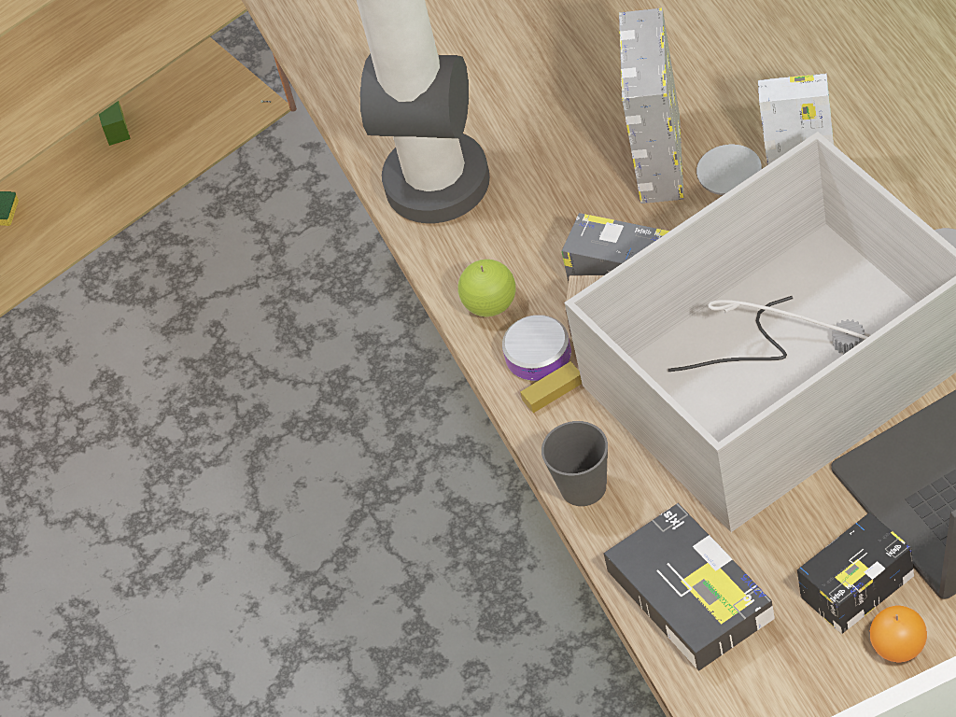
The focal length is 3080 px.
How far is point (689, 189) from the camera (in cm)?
405.6
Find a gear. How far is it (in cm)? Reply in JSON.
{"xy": [847, 339], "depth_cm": 383.5}
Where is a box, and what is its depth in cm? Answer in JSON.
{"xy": [689, 586], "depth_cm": 362.9}
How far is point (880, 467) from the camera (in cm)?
372.5
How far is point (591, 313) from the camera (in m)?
3.787
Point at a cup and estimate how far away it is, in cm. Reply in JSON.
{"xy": [577, 461], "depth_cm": 379.5}
